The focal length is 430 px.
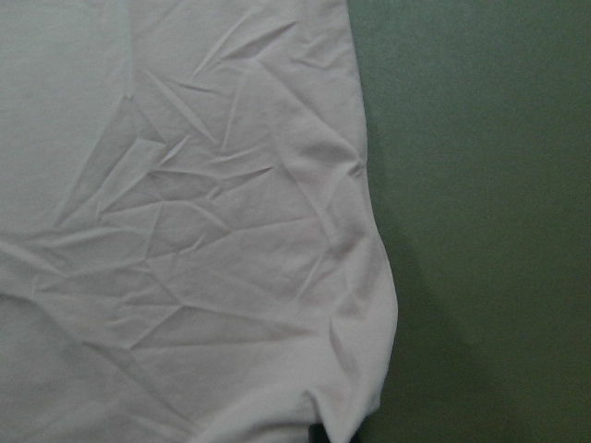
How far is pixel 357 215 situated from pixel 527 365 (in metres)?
0.099

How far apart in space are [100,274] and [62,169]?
0.058 meters

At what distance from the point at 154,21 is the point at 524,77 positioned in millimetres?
186

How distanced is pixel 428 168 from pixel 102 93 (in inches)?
6.60

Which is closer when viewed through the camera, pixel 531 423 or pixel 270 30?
pixel 531 423

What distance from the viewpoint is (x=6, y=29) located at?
22.8 centimetres

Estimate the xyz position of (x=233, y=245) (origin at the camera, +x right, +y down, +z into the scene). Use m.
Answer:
(-0.030, 0.012, 0.204)

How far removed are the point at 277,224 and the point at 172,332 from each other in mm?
71

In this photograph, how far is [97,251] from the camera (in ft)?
0.686

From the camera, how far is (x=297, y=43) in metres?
0.213

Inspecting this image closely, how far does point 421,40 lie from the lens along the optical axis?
0.209 meters

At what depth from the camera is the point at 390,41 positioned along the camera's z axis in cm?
21.1

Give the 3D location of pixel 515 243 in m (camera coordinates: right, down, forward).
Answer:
(0.099, 0.010, 0.194)

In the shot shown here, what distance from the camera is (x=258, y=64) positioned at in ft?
0.700

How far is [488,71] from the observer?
20.5 centimetres

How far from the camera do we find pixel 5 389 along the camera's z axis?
20.4cm

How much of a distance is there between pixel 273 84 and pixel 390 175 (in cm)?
7.3

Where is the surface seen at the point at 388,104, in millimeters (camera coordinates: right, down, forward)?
(44, -56, 207)

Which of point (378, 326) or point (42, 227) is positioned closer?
point (378, 326)

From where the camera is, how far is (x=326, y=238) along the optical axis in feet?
0.657
